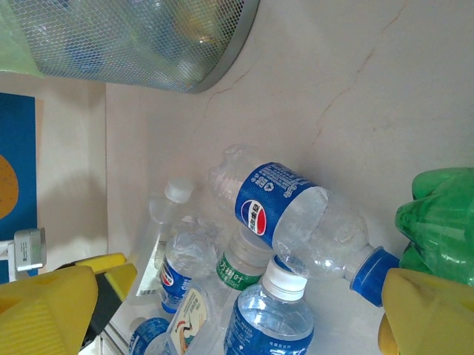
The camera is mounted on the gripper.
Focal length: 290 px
**Question:** If you packed items into a bag while scanning the picture left to right, would the green bottle @ 437,221 go in after the green label @ 234,279?
**Answer:** Yes

**Question:** Were the green bottle @ 437,221 exchanged with an item placed at the very middle of the picture, in which direction, left or right, would the green bottle @ 437,221 be carried?
**Answer:** Left

**Question:** Towing the green bottle @ 437,221 and the green label @ 234,279 away from the lens together, is the green bottle @ 437,221 the trailing one?
**Answer:** Yes

